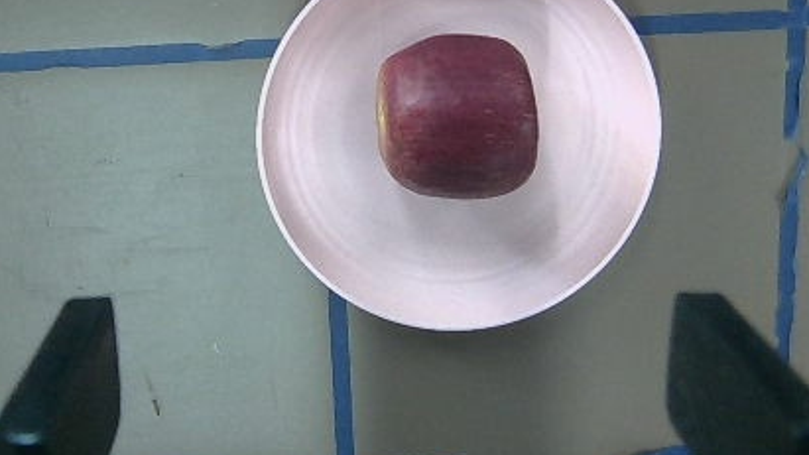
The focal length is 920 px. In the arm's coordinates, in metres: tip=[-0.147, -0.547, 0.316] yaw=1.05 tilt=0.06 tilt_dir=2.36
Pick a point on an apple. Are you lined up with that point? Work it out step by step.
Apple: pixel (455, 105)
Going straight down, the gripper lands at: (352, 84)
Offset right in the picture ≈ 0.042 m
Offset up in the picture ≈ 0.001 m
Picture right, in the arm's axes = (cos(yaw), sin(yaw)) = (cos(1.05), sin(1.05)) = (0.498, 0.867)
Picture up, in the arm's axes = (-sin(yaw), cos(yaw)) = (-0.867, 0.498)
Move = offset right × picture right + offset up × picture up = 0.042 × (0.498, 0.867) + 0.001 × (-0.867, 0.498) = (0.020, 0.037) m
Goal = tip + move = (-0.147, -0.547) + (0.020, 0.037) = (-0.127, -0.510) m
Length of the move = √(0.020² + 0.037²) = 0.042 m
Lined up (within 0.02 m)? 0.042 ≥ 0.02, so no
